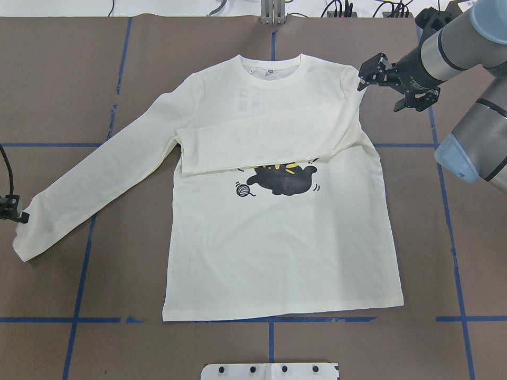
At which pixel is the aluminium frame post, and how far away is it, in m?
(272, 11), 0.992 m
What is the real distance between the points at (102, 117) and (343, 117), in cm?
59.9
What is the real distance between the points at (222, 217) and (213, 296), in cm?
17.2
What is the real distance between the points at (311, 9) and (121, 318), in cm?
104.6
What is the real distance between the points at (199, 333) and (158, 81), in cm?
63.6
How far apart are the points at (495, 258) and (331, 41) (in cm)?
68.4
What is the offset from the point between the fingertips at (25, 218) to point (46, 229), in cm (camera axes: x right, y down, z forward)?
1.4, 2.8, 4.7
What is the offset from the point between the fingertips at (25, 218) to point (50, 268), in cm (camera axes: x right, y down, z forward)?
3.9, 10.9, 2.1
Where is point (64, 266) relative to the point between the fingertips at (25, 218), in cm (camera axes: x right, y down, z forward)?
6.9, 10.3, 2.2
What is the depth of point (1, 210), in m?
0.704
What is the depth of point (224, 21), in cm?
103.3
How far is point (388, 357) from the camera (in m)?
0.736
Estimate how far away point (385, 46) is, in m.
1.020
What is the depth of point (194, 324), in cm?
75.6
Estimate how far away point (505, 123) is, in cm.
52.8
